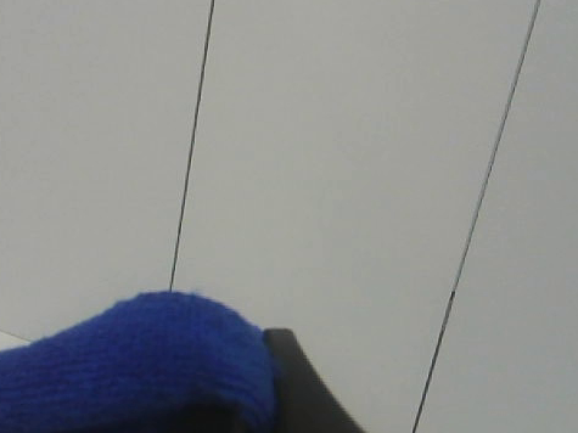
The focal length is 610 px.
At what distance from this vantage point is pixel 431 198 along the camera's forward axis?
64.7cm

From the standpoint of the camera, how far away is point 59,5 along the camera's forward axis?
70.2 centimetres

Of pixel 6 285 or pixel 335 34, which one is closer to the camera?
pixel 335 34

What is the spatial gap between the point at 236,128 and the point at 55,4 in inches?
10.27

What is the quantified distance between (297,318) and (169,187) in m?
0.219

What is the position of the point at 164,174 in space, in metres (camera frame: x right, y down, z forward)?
(-0.150, -0.051, 0.726)

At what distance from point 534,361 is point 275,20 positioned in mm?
454

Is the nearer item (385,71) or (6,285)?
(385,71)

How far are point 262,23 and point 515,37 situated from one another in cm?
24.9

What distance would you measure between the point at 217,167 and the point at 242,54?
0.430 ft

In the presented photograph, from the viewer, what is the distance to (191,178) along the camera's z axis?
0.716 metres

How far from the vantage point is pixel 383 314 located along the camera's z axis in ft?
2.281

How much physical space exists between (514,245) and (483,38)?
20.9cm

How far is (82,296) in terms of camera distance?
0.809 m

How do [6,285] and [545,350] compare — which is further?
[6,285]

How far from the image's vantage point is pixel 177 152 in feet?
2.342

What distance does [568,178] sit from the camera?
61.1 cm

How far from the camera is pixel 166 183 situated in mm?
728

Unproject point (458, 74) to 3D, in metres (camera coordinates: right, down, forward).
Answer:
(0.165, -0.139, 0.610)

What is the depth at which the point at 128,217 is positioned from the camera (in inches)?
29.71

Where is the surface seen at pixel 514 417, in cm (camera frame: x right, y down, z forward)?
(24.7, 22.2, 69.2)
